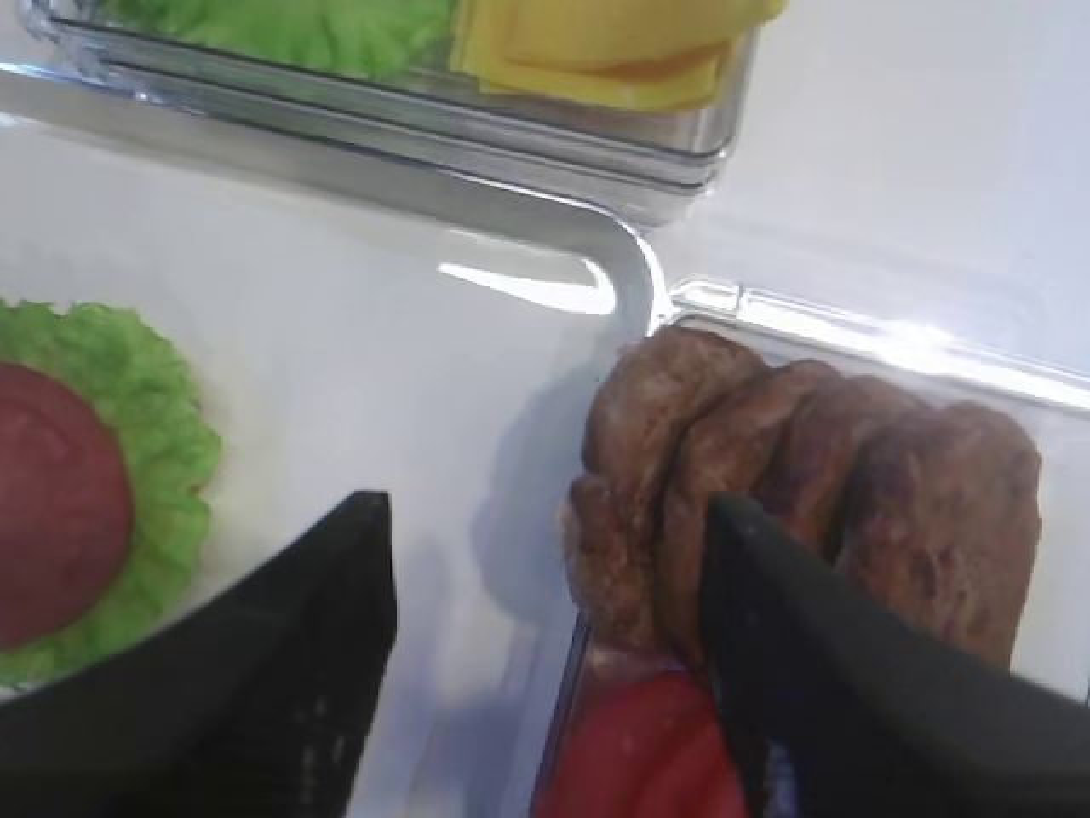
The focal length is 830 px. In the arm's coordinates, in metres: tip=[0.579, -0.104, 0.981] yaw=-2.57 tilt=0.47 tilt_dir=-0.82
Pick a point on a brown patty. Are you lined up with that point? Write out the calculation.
Brown patty: at (940, 512)
Going straight down, the gripper lands at: (573, 514)
Offset right in the picture ≈ 0.088 m
Offset up in the picture ≈ 0.000 m
Picture right, in the arm's axes = (cos(yaw), sin(yaw)) = (cos(-2.57), sin(-2.57)) = (-0.841, -0.541)
Picture up, in the arm's axes = (-sin(yaw), cos(yaw)) = (0.541, -0.841)
Move = offset right × picture right + offset up × picture up = 0.088 × (-0.841, -0.541) + 0.000 × (0.541, -0.841) = (-0.074, -0.048) m
Target = tip + move = (0.579, -0.104) + (-0.074, -0.048) = (0.505, -0.152) m
Length of the move = √((-0.074)² + (-0.048)²) = 0.088 m
Lined up (within 0.02 m)? 0.088 ≥ 0.02, so no
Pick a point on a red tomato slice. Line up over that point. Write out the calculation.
Red tomato slice: at (615, 748)
Going straight down, the gripper lands at: (573, 514)
Offset right in the picture ≈ 0.009 m
Offset up in the picture ≈ -0.060 m
Picture right, in the arm's axes = (cos(yaw), sin(yaw)) = (cos(-2.57), sin(-2.57)) = (-0.841, -0.541)
Picture up, in the arm's axes = (-sin(yaw), cos(yaw)) = (0.541, -0.841)
Move = offset right × picture right + offset up × picture up = 0.009 × (-0.841, -0.541) + (-0.060) × (0.541, -0.841) = (-0.040, 0.046) m
Target = tip + move = (0.579, -0.104) + (-0.040, 0.046) = (0.539, -0.058) m
Length of the move = √((-0.040)² + 0.046²) = 0.061 m
Lined up before the move (within 0.02 m)? 0.061 ≥ 0.02, so no
